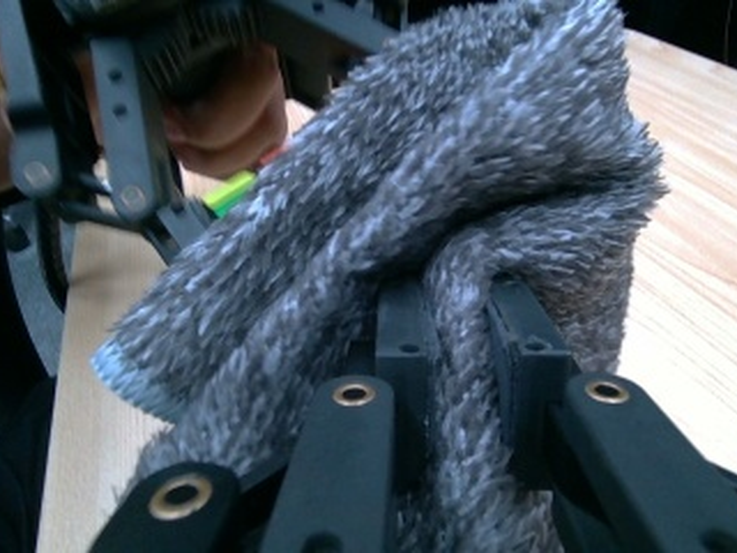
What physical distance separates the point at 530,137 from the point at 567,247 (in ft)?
0.069

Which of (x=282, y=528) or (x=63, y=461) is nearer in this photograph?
(x=282, y=528)

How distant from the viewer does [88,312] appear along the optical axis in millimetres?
305

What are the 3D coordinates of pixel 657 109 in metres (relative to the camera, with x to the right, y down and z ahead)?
(0.250, -0.145, 0.413)

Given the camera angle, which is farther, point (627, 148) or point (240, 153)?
point (240, 153)

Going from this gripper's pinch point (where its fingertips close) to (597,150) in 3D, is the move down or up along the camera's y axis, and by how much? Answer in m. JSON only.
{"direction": "up", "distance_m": 0.029}

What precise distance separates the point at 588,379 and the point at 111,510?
0.215 m

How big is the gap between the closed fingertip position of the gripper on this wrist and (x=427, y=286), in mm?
24

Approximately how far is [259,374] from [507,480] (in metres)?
0.042

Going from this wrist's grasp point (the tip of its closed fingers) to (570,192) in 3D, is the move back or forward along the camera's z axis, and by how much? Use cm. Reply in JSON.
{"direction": "back", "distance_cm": 2.0}

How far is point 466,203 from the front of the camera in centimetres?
8.7

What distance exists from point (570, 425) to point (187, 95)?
0.524 ft

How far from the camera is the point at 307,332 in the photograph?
82mm

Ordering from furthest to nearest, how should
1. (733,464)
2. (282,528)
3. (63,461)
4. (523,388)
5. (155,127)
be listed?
(63,461) > (733,464) > (155,127) > (523,388) > (282,528)

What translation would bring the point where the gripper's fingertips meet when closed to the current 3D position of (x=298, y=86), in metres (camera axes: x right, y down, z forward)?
(-0.042, -0.074, 0.069)

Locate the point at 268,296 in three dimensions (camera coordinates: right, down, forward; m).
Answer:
(-0.017, 0.003, 0.086)

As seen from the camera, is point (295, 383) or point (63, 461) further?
point (63, 461)

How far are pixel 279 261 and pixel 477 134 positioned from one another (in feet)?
0.129

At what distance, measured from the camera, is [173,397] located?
0.268ft

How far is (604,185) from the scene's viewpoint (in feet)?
0.297

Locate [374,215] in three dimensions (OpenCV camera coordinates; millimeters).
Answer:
(1, -10, 85)

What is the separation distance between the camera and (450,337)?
82 millimetres

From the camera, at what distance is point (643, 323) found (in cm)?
24.9

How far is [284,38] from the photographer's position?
0.148 m

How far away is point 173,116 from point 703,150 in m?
0.371

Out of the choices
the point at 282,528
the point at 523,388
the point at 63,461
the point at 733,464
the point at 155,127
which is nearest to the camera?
the point at 282,528

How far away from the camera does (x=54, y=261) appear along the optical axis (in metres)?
0.300
